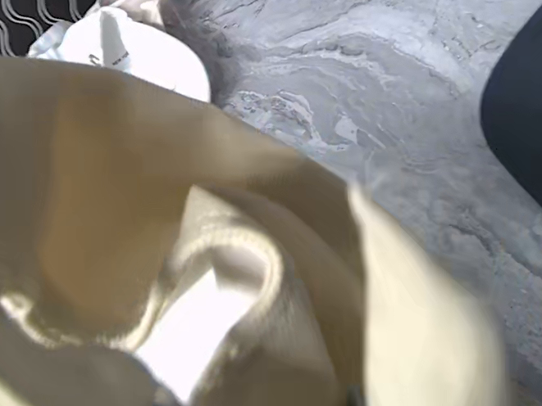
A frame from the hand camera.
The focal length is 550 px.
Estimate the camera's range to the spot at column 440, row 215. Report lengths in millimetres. 459 mm
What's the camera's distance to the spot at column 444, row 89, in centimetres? 52.4 cm
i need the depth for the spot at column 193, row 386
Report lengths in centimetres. 10.7 cm
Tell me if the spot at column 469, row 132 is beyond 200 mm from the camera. yes
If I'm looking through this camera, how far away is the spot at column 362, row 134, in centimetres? 53.4 cm
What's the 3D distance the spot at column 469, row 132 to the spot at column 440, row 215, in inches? 3.2 in
